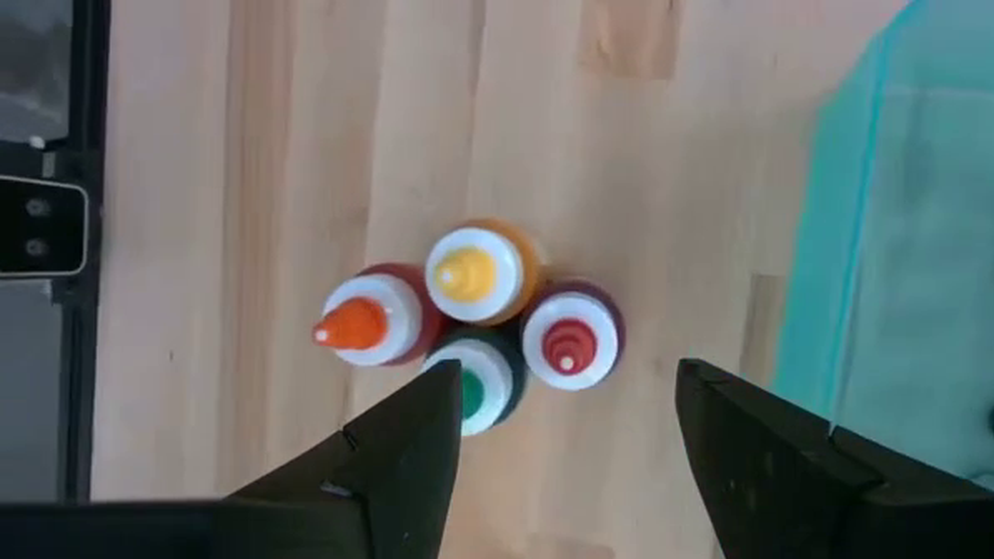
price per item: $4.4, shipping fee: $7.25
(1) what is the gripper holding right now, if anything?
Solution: nothing
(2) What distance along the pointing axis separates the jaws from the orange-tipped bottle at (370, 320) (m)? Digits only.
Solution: 0.046
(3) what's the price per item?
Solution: $4.4
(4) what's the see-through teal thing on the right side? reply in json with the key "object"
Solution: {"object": "plastic bin"}
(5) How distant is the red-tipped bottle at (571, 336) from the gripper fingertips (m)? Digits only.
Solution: 0.042
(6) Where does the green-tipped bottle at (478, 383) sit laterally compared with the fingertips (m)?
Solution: left by 0.025
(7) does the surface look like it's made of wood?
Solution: yes, it does
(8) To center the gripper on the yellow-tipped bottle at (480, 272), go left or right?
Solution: left
